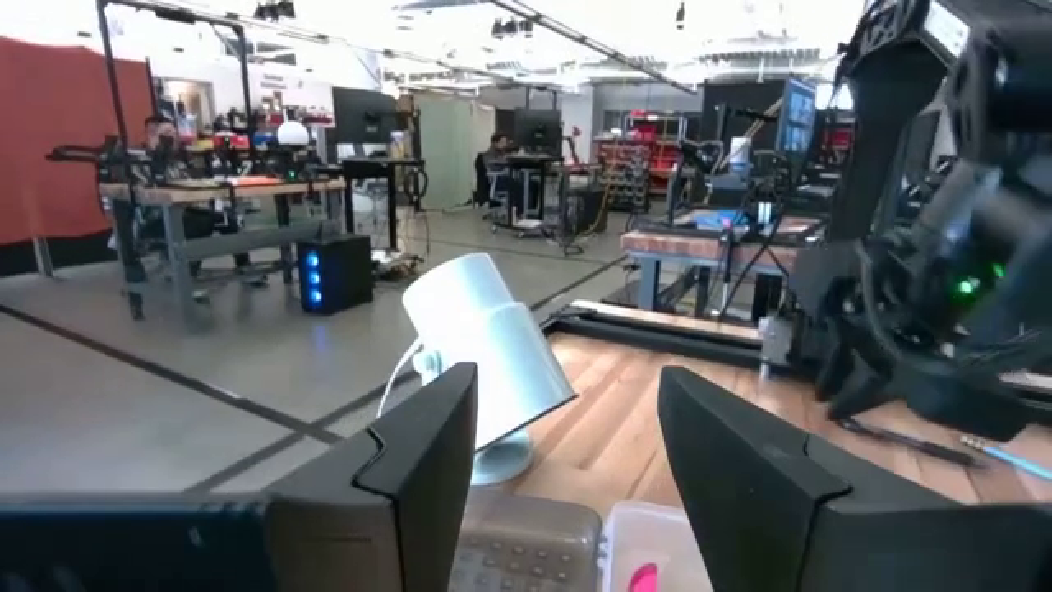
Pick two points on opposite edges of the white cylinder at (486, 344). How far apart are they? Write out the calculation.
Physical size ≈ 14.8 cm
Edges: (444, 263), (526, 422)
Size in the image = √((526 - 444)² + (422 - 263)²) = 179 px
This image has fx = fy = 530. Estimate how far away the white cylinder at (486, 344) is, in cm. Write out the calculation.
Depth = focal length · physical size / size in the image = 530 · 14.8 / 179 = 43.8 cm
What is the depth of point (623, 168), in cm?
599.0
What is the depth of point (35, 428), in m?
2.30
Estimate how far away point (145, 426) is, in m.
2.33
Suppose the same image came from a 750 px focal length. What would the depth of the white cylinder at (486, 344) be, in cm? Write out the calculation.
Depth = focal length · physical size / size in the image = 750 · 14.8 / 179 = 62.0 cm
